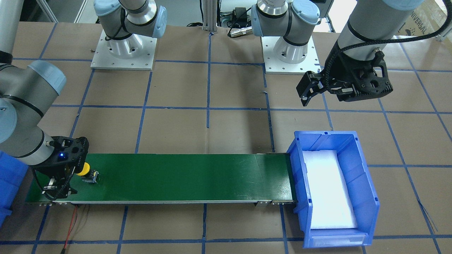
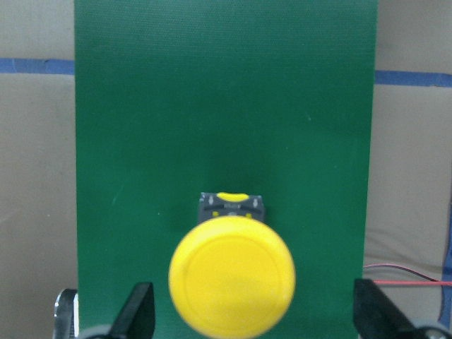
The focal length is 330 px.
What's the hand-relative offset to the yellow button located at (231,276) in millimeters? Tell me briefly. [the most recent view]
That's 10 mm left, 20 mm up and 31 mm back.
